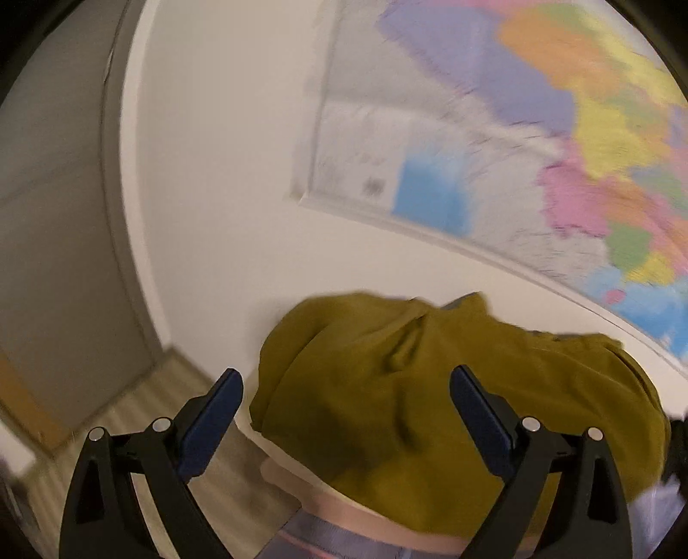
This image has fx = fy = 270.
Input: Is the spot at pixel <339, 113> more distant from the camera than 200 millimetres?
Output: yes
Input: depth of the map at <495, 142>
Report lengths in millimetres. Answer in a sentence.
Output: It's about 247 millimetres away.
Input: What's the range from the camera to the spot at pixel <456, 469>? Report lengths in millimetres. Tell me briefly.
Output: Estimated at 143 millimetres.
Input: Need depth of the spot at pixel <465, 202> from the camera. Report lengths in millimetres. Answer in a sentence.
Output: Its depth is about 305 millimetres.
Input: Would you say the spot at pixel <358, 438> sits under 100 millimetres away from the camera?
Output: no
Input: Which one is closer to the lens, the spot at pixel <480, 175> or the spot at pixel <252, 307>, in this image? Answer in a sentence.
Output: It looks like the spot at pixel <480, 175> is nearer.
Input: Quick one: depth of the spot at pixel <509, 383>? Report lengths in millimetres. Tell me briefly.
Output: Approximately 221 millimetres.
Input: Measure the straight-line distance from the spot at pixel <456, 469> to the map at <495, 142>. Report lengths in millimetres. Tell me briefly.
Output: 345 millimetres
